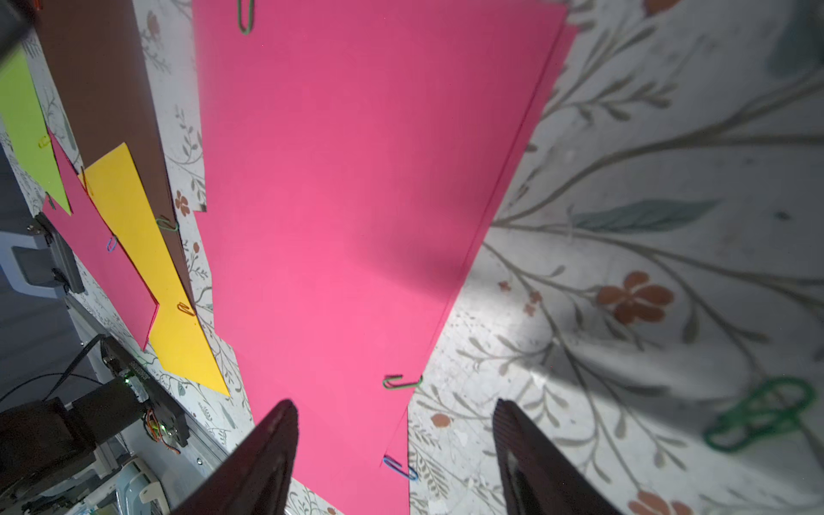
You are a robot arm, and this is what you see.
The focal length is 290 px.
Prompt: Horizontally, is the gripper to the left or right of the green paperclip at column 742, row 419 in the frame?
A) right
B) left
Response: B

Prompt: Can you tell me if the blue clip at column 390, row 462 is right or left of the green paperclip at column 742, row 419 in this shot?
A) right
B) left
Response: B

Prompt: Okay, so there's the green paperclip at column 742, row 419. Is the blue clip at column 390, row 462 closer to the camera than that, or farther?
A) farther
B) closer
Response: A

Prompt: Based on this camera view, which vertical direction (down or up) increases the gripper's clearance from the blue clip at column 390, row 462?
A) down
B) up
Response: B

